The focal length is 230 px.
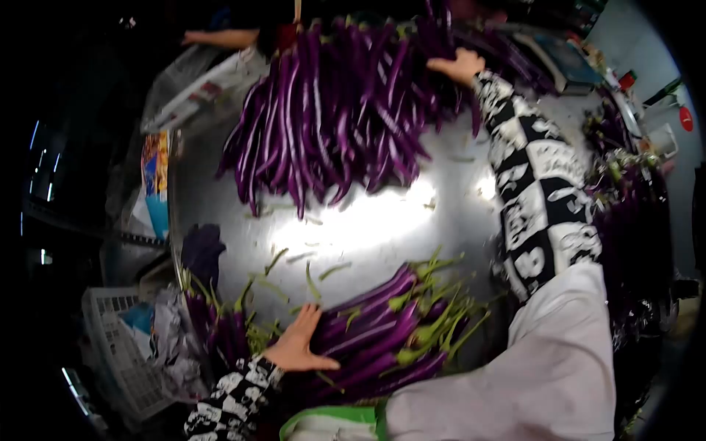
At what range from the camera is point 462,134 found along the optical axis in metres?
0.51

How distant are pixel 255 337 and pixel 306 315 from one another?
0.19 metres

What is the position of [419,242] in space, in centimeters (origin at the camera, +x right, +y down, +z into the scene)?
(11.6, 4.8, 48.1)

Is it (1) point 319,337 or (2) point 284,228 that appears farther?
(2) point 284,228

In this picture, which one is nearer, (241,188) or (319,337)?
(319,337)

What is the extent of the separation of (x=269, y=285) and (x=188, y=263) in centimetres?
26.7

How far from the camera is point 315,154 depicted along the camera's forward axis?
424 mm

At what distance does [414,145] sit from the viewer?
0.44 m

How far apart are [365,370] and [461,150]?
52.5 centimetres

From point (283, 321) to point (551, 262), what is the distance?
524 millimetres

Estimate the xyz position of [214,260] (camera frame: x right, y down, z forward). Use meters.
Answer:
(-0.410, 0.109, 0.509)

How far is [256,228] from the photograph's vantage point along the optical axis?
518 mm

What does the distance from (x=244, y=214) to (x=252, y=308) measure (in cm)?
24.6

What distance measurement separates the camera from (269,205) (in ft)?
1.72

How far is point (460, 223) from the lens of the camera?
0.49 meters

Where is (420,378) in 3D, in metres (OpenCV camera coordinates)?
(0.093, 0.270, 0.309)

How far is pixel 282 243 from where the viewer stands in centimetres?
50.7

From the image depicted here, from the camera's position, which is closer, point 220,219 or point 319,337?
point 319,337

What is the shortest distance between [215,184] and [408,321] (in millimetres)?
624

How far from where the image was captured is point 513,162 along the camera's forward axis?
0.701 ft

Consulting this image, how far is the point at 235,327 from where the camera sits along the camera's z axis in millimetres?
464
